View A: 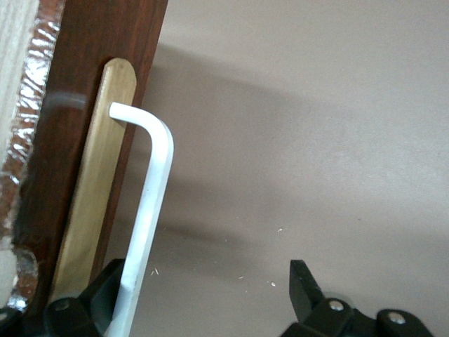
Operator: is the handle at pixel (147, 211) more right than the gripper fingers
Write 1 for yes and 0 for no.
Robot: 0
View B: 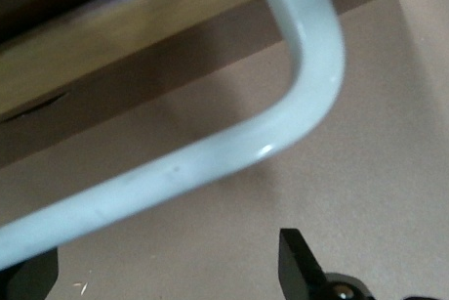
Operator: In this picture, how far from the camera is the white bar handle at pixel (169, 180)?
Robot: 71mm from the camera.
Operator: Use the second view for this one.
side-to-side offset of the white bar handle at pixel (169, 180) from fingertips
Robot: Around 6mm to the right.
